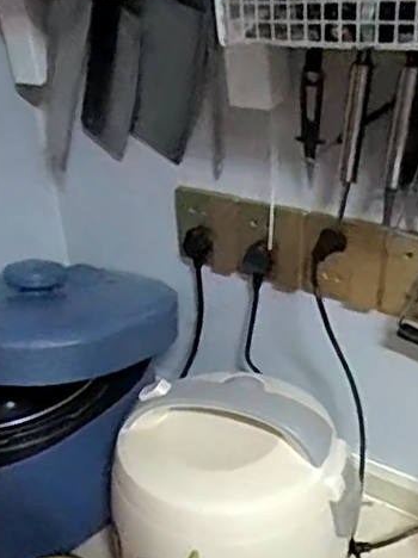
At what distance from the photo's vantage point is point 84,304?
2.733ft

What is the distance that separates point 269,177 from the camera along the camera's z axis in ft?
2.44

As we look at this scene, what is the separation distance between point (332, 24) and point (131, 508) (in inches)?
17.23

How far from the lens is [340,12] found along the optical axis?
493 millimetres

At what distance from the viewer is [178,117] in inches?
31.26

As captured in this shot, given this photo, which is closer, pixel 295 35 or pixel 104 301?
pixel 295 35

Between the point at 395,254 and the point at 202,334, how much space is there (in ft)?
0.91

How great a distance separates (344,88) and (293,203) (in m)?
0.13

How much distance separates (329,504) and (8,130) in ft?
2.05

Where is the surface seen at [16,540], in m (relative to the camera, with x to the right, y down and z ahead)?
(-0.208, 0.283, 0.733)

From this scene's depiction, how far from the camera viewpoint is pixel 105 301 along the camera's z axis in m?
0.84

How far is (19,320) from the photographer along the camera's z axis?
80.0 cm

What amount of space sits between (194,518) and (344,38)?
39.8 centimetres

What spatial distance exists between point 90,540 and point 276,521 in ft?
0.89

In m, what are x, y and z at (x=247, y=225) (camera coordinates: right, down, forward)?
(0.042, -0.058, 0.814)

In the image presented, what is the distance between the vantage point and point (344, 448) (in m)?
0.66

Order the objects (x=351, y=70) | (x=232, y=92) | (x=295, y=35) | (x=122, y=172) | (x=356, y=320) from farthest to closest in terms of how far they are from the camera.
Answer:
(x=122, y=172)
(x=356, y=320)
(x=232, y=92)
(x=351, y=70)
(x=295, y=35)

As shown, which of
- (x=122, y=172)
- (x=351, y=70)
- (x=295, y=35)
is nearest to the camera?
(x=295, y=35)

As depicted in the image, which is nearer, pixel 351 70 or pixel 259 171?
pixel 351 70

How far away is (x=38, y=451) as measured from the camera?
717 mm

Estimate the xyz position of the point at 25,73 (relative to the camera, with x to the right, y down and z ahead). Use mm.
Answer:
(-209, -232, 824)

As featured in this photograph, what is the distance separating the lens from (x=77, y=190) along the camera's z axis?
88.6 cm

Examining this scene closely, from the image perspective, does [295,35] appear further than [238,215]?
No
